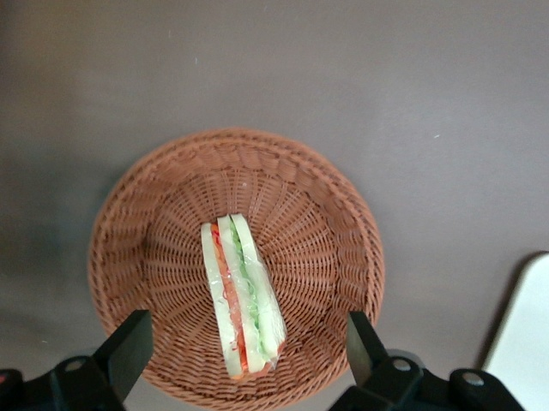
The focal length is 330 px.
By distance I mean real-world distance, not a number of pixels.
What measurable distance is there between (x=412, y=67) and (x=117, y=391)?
36.7 cm

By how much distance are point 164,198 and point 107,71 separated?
0.479 ft

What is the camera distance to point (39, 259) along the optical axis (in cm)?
38.2

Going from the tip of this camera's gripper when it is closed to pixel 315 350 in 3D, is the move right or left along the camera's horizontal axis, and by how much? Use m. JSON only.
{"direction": "right", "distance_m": 0.054}

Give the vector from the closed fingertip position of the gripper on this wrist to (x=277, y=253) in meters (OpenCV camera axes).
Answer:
(0.013, -0.006, 0.197)

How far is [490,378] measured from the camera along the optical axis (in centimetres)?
9.5

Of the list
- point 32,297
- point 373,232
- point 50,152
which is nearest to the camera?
point 373,232

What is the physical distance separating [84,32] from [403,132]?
35.0 centimetres

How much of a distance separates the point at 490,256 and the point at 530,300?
0.222 ft

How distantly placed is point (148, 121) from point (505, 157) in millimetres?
385

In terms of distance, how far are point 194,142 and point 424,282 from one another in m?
0.293

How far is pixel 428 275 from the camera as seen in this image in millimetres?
376

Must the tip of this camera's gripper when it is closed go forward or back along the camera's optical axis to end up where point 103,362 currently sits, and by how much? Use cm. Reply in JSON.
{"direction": "back", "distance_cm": 5.1}

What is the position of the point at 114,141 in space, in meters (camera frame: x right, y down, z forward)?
(-0.177, -0.074, 0.360)

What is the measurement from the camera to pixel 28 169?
36.7cm

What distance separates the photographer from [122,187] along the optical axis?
0.318 m

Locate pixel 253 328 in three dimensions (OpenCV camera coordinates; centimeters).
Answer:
(-1.9, 9.8, 27.5)

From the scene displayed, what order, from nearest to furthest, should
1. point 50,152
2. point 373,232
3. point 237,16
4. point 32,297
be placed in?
point 373,232 → point 237,16 → point 50,152 → point 32,297

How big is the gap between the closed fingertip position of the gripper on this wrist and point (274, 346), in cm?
12.6

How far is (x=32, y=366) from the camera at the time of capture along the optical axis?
40.3 cm

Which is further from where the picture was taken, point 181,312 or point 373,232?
point 181,312

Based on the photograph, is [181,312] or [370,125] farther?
[181,312]

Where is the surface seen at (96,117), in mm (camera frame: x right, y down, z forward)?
(-195, -100, 357)

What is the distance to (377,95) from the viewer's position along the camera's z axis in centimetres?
34.8

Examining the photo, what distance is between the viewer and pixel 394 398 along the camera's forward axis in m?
0.089

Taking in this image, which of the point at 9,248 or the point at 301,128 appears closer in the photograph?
the point at 301,128

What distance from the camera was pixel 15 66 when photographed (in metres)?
0.350
